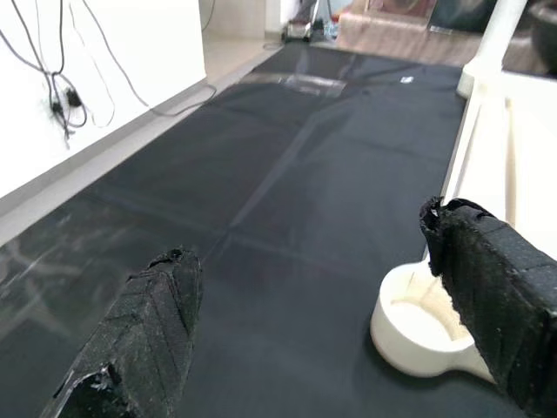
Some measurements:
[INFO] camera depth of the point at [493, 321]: 73 millimetres.
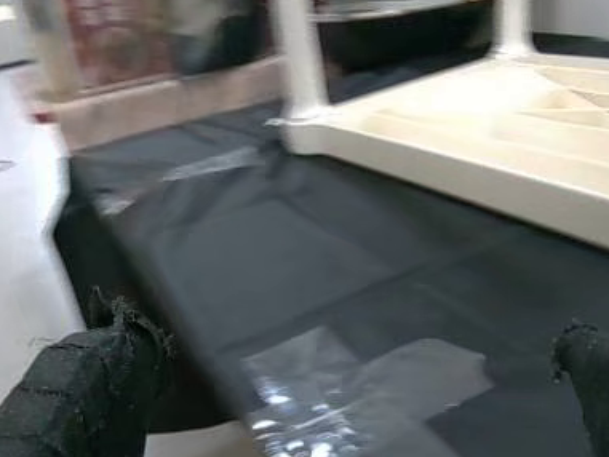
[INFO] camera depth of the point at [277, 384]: 372 millimetres.
